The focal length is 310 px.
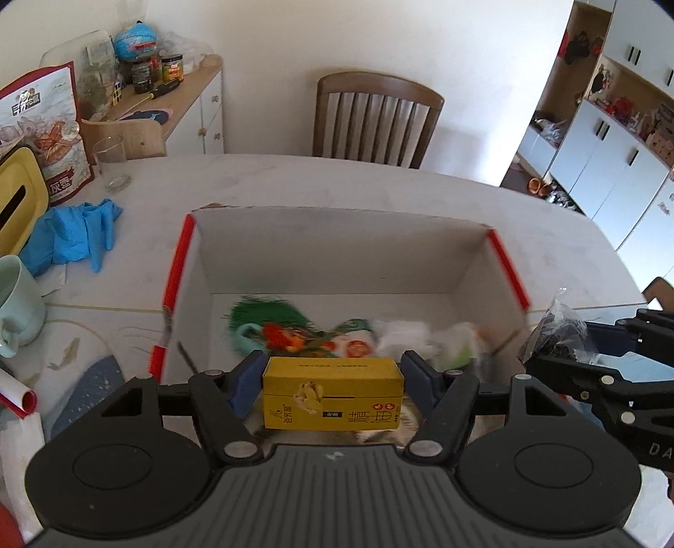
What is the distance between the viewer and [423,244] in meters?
0.295

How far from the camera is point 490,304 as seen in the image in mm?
281

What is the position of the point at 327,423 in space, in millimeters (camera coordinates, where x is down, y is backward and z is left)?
(64, -130, 3)

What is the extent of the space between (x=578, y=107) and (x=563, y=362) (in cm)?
287.3

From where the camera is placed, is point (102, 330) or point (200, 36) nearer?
point (102, 330)

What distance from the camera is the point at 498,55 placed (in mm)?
877

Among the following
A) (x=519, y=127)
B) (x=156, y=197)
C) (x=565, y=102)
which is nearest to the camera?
(x=156, y=197)

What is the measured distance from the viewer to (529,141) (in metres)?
2.411

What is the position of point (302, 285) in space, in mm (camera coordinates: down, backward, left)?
(6, -324, 32)

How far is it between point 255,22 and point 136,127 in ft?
2.179

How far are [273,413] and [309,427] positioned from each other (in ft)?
0.058

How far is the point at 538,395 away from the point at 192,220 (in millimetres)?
254

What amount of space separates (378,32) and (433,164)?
0.646m

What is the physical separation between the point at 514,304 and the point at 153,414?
27.2 cm

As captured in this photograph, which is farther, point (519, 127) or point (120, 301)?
point (519, 127)

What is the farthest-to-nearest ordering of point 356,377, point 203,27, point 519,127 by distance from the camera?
point 519,127, point 203,27, point 356,377

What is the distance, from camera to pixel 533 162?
2.424 metres

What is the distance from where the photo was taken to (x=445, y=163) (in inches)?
51.25

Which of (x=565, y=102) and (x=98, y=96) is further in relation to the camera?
(x=565, y=102)

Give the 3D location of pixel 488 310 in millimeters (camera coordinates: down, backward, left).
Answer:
(30, -284, -153)

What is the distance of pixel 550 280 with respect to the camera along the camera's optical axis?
0.419m

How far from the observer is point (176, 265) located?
0.204 metres

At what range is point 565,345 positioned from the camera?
13.3cm
